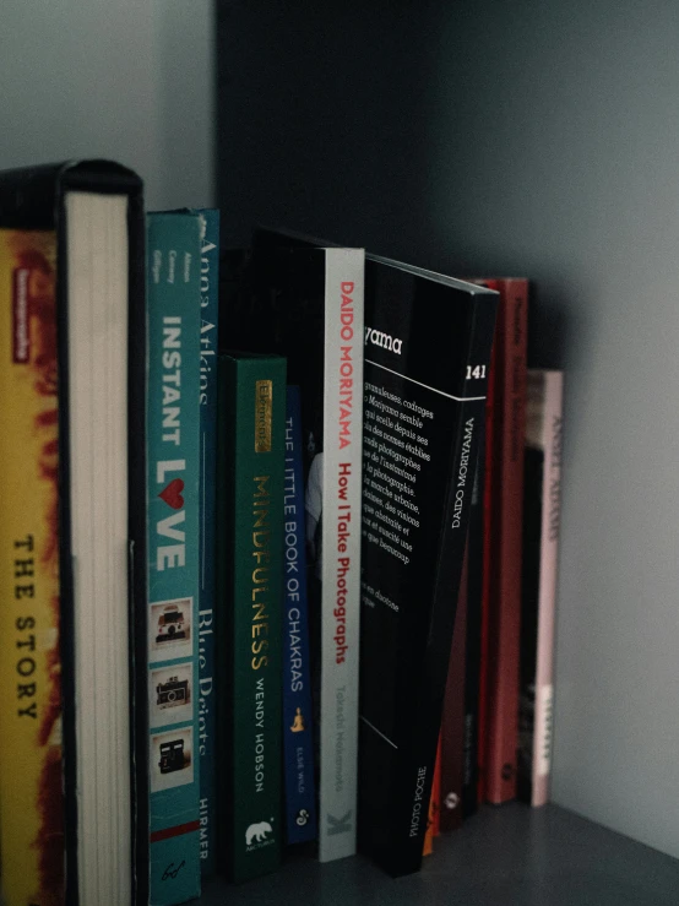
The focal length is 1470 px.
1. Checking: how far is the green book spine near <253, 607> from my camera right now?
A: 48.3 centimeters
B: 74.3 centimeters
C: 114.5 centimeters
A
2. From the camera, how far is the white book spine near <338, 548>?
A: 30.8 centimeters
B: 11.9 centimeters
C: 19.2 centimeters
D: 49.6 centimeters
D
3. Find the depth of the red book spine near <506, 540>.
A: 52.5 centimeters
B: 245.3 centimeters
C: 113.5 centimeters
A
4. Which lies at a shorter distance from the camera: the spot at <414, 249> or the blue book spine near <207, 527>?
A: the blue book spine near <207, 527>
B: the spot at <414, 249>
A
5. Distance, the green book spine near <253, 607> to the red book spine near <506, 540>?
A: 10.0 centimeters
B: 5.5 centimeters
A
